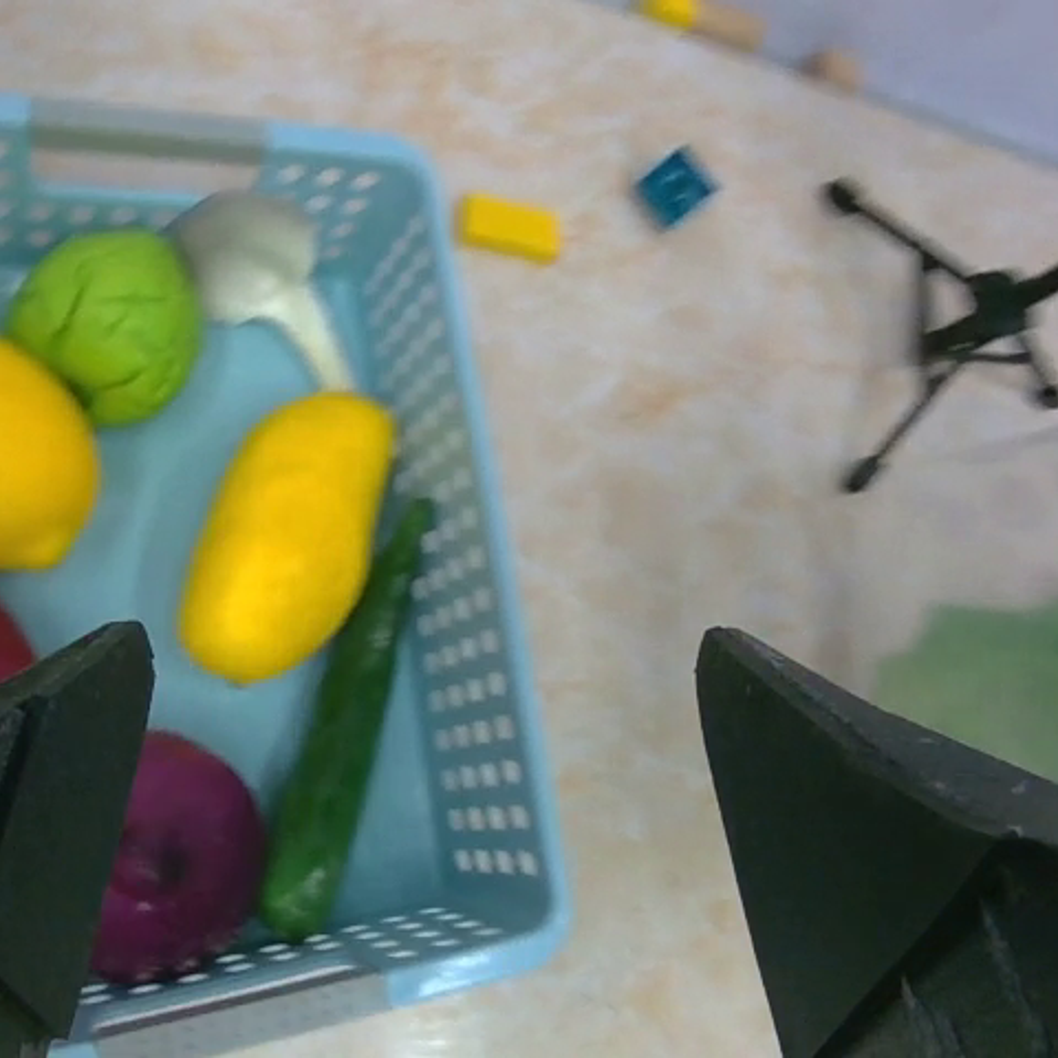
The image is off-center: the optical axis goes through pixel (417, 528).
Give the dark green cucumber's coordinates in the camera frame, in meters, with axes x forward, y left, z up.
(0.340, 0.032, -0.092)
